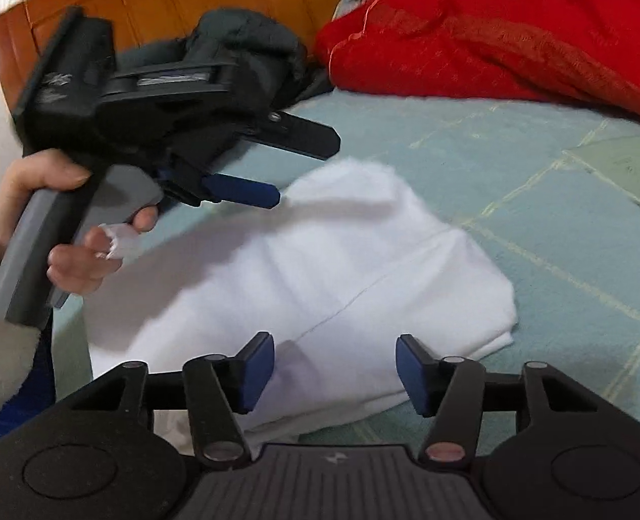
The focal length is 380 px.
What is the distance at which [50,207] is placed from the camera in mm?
156

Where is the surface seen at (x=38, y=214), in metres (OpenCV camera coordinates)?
(-0.146, -0.023, 0.154)

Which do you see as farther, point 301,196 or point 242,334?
point 301,196

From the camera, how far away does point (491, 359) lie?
16.8 cm

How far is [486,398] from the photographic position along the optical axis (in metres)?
0.08

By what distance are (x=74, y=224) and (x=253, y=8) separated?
951 millimetres

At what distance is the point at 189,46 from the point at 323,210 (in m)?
0.49

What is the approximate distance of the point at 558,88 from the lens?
1.296 feet

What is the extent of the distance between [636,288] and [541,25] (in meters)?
0.42

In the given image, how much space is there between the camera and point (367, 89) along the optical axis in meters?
0.65

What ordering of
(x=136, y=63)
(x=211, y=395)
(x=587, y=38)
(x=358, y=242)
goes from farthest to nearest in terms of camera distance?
(x=136, y=63) → (x=587, y=38) → (x=358, y=242) → (x=211, y=395)

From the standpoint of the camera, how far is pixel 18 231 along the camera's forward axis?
0.493ft

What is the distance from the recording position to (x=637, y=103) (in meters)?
0.31

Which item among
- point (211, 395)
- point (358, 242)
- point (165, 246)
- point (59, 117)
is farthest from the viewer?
point (165, 246)

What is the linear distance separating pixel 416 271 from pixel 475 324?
4.5 cm

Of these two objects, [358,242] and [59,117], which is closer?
[59,117]

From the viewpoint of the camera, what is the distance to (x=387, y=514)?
42 mm

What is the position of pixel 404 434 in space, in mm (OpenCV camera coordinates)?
(36, 76, 149)

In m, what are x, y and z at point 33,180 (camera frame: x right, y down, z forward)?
(-0.150, -0.040, 0.151)

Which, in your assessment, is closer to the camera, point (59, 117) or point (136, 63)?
point (59, 117)

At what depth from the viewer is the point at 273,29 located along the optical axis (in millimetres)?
678

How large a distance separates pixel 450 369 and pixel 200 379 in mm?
64
